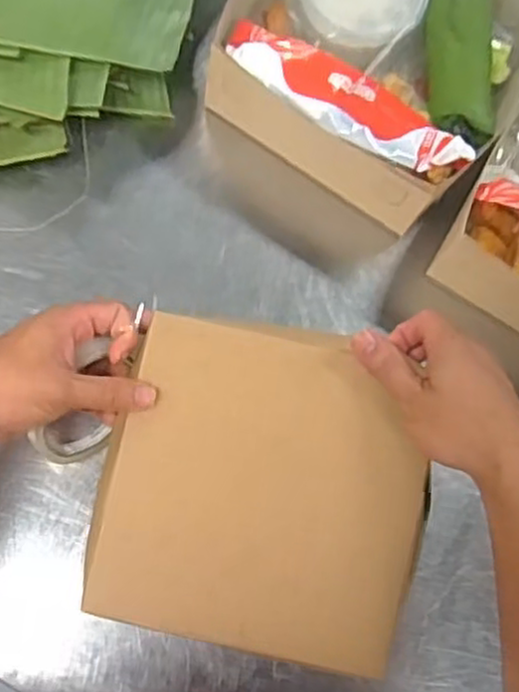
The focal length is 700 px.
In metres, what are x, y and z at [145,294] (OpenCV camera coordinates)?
(-0.090, -0.035, 0.564)

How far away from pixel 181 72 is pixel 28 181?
0.156m

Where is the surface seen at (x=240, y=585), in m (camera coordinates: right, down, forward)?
(-0.013, 0.154, 0.428)

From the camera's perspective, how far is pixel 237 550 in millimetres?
434

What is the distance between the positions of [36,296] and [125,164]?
131 mm

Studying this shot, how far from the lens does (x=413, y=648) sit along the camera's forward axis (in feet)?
1.654

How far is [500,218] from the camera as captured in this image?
1.925 feet

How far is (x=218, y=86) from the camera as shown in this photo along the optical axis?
58.5 cm

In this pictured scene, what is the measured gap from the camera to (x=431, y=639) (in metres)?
0.509

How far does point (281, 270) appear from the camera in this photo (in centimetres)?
58.7

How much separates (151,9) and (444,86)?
23.0 cm

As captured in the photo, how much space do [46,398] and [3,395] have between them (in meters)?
0.024

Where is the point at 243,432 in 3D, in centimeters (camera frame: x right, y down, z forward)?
(-1.1, 6.0, 45.6)

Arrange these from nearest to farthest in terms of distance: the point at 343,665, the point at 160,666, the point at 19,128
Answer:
1. the point at 343,665
2. the point at 160,666
3. the point at 19,128

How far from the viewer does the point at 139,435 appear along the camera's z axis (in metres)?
0.443

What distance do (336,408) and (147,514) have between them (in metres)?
0.141

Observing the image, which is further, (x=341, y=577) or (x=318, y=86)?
(x=318, y=86)

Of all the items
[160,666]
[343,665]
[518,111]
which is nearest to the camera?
[343,665]

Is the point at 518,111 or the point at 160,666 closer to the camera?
the point at 160,666

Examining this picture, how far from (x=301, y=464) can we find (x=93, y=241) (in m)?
0.249

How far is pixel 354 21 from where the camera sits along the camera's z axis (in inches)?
24.28

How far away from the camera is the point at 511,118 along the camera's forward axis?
0.642m
